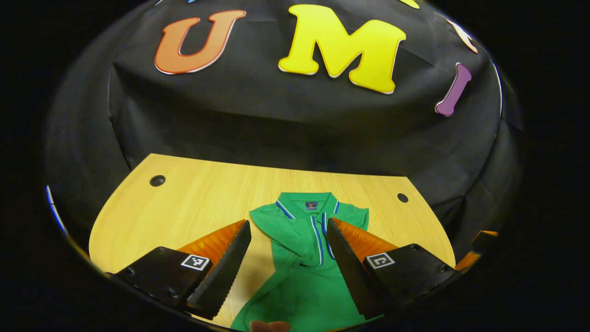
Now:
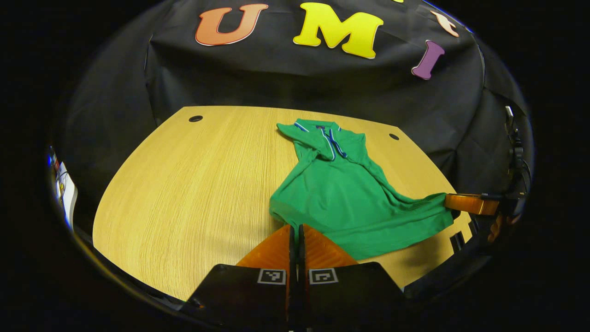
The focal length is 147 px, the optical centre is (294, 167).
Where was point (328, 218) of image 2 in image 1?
out of view
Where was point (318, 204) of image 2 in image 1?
out of view
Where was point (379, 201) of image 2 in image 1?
out of view
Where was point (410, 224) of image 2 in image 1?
out of view
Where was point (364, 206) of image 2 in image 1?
out of view
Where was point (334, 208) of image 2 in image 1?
out of view
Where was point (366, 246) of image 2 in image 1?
out of view
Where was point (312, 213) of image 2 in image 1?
out of view
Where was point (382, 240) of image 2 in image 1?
out of view
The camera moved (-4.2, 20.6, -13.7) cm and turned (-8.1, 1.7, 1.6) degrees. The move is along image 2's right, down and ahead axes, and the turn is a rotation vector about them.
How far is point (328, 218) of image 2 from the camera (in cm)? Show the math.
In image 1: out of view, so can't triangulate
Depth by eye ~ 19.6 cm
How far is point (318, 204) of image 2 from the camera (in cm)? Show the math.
In image 1: out of view, so can't triangulate
Depth by eye ~ 21.2 cm
